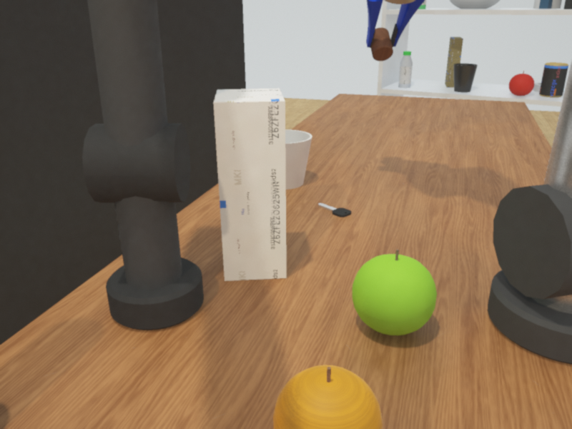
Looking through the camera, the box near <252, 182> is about 51 cm away.
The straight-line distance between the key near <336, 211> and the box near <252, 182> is 24 cm.
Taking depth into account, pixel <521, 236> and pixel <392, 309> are 13 cm apart.
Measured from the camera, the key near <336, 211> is 73 cm away.
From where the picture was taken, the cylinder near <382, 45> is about 77 cm away.
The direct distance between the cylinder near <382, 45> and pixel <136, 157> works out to 49 cm.
